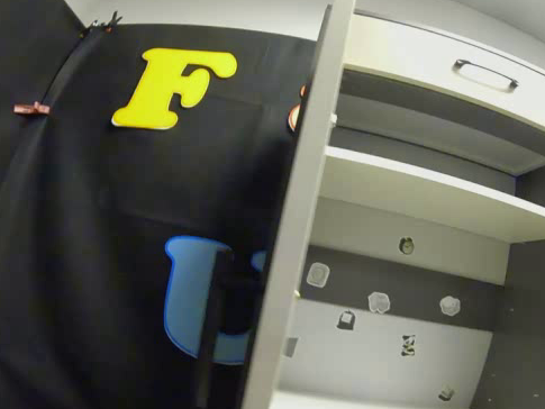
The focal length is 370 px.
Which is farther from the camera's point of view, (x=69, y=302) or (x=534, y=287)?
(x=69, y=302)

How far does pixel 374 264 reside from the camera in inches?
27.87

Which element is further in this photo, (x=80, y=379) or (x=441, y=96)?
(x=80, y=379)

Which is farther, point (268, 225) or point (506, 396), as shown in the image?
point (268, 225)

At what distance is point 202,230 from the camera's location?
32.03 inches

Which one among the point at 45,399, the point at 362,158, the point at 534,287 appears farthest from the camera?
the point at 45,399

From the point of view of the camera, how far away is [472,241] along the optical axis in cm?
71.9

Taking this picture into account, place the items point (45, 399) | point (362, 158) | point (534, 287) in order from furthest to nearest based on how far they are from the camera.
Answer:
1. point (45, 399)
2. point (534, 287)
3. point (362, 158)

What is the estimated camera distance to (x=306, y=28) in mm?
1021

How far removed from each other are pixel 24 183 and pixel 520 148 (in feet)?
3.716

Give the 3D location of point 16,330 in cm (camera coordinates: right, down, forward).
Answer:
(-67.4, 32.2, 70.7)

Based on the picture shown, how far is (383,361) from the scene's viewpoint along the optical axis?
25.80 inches

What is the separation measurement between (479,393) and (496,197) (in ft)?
1.724

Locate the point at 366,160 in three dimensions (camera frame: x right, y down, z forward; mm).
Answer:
(119, -68, 450)

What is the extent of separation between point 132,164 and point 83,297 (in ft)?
1.270

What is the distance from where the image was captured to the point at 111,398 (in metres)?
0.712

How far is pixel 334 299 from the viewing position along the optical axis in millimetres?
690

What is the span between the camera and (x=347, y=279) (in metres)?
0.700

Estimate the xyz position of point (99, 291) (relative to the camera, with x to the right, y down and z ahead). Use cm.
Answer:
(-41.8, 21.7, 76.8)

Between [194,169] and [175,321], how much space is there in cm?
41.1

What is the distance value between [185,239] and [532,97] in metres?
0.776

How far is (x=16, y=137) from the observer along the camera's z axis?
772mm

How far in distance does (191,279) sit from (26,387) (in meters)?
0.596
